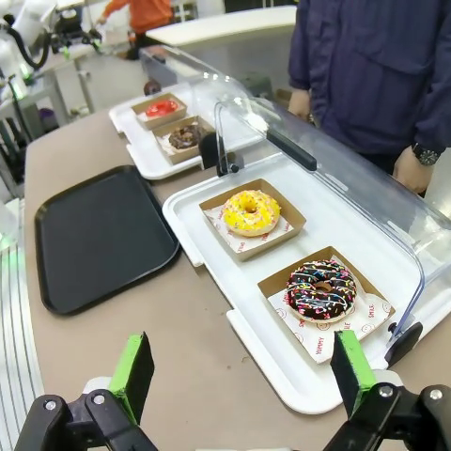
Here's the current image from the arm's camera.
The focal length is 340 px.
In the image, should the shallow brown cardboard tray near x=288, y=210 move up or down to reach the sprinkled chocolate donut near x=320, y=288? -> Down
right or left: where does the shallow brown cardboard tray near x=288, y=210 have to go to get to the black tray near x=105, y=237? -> Left
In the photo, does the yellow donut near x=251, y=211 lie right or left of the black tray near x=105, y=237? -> Right
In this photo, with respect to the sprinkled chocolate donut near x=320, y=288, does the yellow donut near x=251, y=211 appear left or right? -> Left
